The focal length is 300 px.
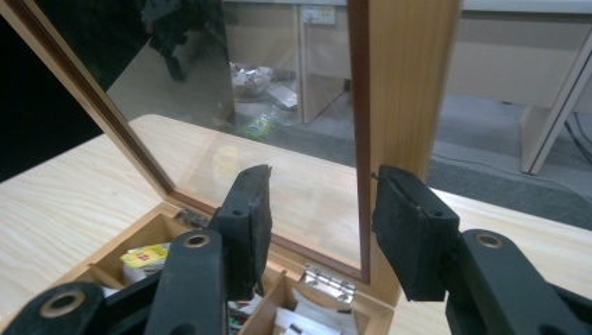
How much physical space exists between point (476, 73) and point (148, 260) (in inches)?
56.62

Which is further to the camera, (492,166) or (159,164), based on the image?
(492,166)

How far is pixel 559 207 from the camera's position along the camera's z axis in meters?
1.188

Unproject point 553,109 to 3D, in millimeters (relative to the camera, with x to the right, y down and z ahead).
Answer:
(1029, -231, 1201)

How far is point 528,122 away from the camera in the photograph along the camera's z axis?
150.9 cm

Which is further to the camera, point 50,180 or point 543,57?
point 543,57

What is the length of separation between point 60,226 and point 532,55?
4.956 ft

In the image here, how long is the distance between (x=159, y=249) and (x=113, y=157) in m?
0.314

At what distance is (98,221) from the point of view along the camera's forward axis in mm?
382

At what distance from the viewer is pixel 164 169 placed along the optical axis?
0.257 metres

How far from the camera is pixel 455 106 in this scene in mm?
1907

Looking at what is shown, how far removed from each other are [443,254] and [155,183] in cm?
25.9

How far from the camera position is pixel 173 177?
26.1 cm

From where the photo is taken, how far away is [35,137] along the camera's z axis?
799 millimetres

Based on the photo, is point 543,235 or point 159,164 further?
point 543,235

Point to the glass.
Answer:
[279,140]

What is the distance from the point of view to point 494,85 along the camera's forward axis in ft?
4.166

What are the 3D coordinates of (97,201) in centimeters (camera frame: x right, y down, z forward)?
(-27.2, 4.7, 41.3)
